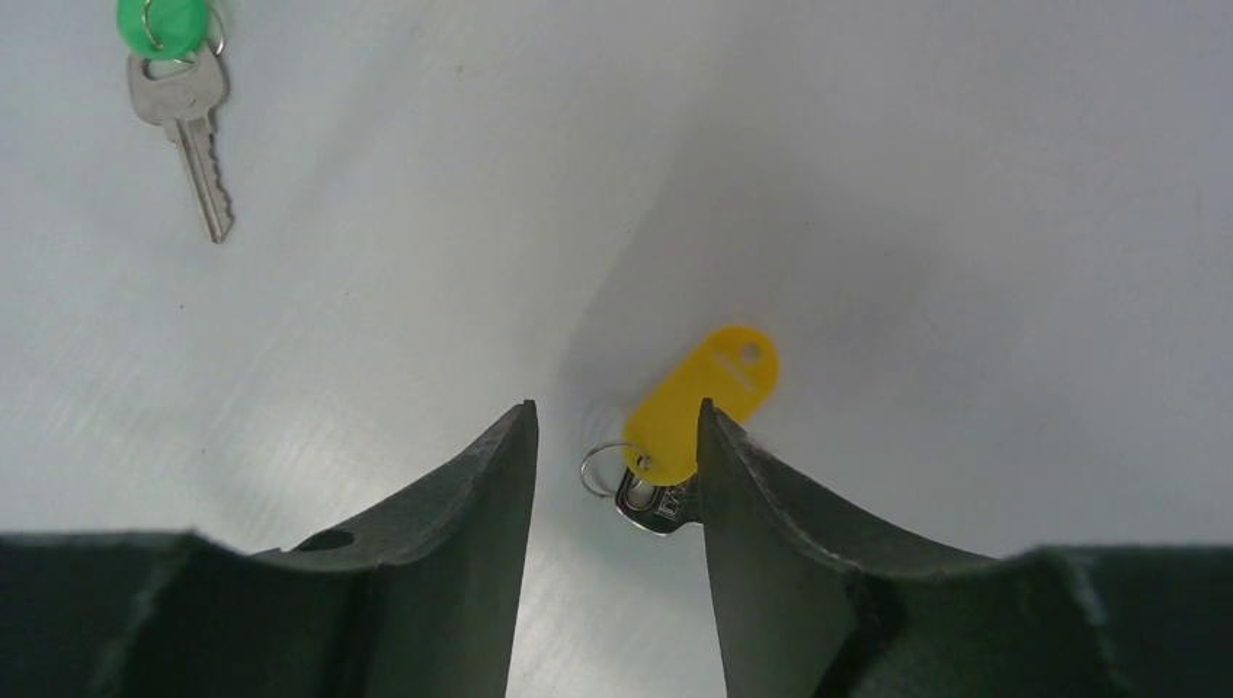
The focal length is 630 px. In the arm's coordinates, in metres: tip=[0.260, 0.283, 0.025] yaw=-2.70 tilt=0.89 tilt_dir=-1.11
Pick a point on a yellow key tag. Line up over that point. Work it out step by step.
Yellow key tag: at (726, 371)
Spot straight below the gripper: (616, 412)
Gap right in the image ~ 0.028 m
Gap up in the image ~ 0.011 m
Image right, in the arm's axes = (cos(yaw), sin(yaw)) = (cos(-2.70), sin(-2.70)) = (-0.904, -0.427)
Image up, in the arm's axes = (-sin(yaw), cos(yaw)) = (0.427, -0.904)
Move = gap right * image right + gap up * image up = 0.028 * (-0.904, -0.427) + 0.011 * (0.427, -0.904) = (-0.021, -0.022) m
Target = tip + move = (0.260, 0.283) + (-0.021, -0.022) = (0.239, 0.261) m
Distance to move = sqrt((-0.021)**2 + (-0.022)**2) = 0.030 m
Lined up before the move (within 0.02 m)? 0.030 >= 0.02, so no
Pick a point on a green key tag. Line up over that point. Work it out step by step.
Green key tag: at (156, 32)
Spot straight below the gripper: (616, 412)
Gap right in the image ~ -0.118 m
Gap up in the image ~ 0.098 m
Image right, in the arm's axes = (cos(yaw), sin(yaw)) = (cos(-2.70), sin(-2.70)) = (-0.904, -0.427)
Image up, in the arm's axes = (-sin(yaw), cos(yaw)) = (0.427, -0.904)
Move = gap right * image right + gap up * image up = -0.118 * (-0.904, -0.427) + 0.098 * (0.427, -0.904) = (0.149, -0.038) m
Target = tip + move = (0.260, 0.283) + (0.149, -0.038) = (0.409, 0.245) m
Distance to move = sqrt(0.149**2 + (-0.038)**2) = 0.154 m
Lined up before the move (within 0.02 m)? 0.154 >= 0.02, so no
